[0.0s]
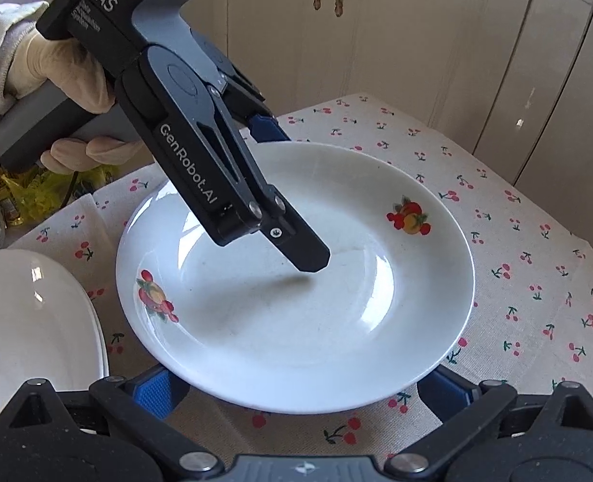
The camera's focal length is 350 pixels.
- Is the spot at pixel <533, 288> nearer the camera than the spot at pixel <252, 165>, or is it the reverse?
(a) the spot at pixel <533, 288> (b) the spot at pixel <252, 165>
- (b)
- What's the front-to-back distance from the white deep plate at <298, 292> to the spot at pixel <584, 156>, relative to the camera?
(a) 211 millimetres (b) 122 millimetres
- (a)
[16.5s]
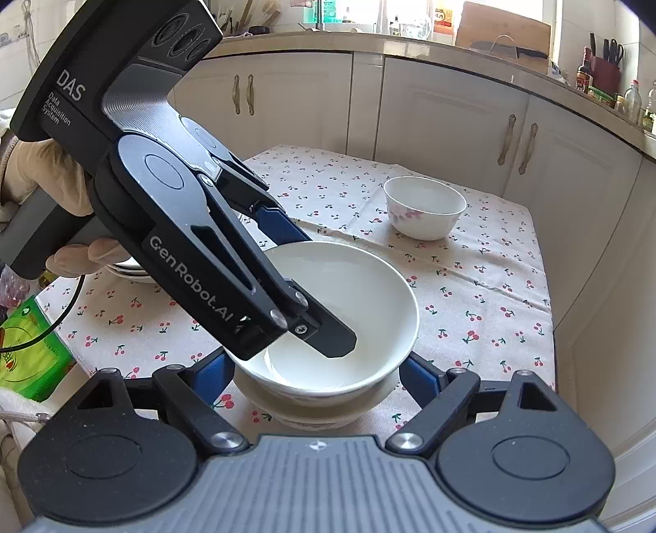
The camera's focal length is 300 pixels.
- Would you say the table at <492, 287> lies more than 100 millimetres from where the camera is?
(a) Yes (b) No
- (a)
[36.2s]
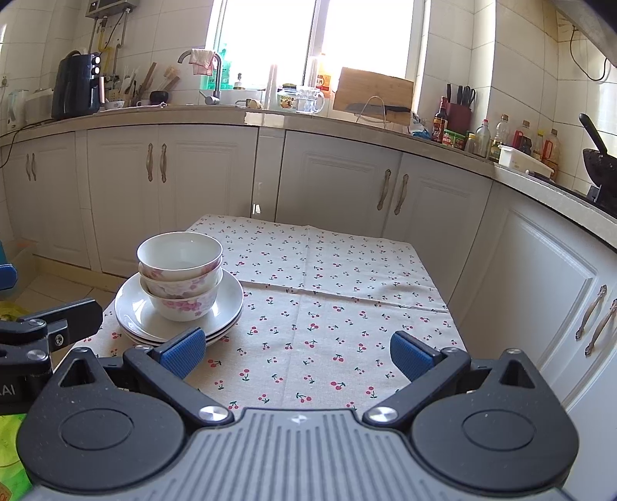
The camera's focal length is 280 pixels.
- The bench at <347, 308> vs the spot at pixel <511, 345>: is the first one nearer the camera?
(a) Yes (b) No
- (a)
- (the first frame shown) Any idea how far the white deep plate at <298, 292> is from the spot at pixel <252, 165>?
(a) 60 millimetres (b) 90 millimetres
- (a)
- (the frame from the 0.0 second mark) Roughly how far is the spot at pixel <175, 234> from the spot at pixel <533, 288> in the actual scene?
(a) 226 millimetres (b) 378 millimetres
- (a)
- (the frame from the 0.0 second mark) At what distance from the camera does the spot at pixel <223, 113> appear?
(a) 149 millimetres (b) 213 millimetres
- (a)
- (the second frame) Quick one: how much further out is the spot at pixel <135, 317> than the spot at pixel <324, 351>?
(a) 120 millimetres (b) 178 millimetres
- (a)
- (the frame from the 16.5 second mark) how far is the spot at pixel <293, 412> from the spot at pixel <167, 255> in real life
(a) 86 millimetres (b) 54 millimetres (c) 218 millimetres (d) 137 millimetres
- (a)
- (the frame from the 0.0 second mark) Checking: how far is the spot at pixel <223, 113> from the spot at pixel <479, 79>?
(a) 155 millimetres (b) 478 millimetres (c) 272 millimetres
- (b)
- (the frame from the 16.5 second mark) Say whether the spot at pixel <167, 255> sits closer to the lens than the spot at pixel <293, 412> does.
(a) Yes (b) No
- (a)
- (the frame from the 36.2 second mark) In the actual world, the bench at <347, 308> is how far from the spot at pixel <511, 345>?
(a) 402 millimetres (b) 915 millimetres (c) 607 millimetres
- (c)
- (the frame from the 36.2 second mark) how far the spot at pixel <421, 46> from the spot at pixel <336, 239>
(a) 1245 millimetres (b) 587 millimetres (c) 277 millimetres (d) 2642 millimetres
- (a)
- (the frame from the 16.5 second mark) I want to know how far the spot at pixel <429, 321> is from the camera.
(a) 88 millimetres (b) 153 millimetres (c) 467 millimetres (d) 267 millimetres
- (d)
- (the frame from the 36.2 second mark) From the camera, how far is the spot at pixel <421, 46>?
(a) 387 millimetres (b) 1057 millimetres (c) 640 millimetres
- (b)
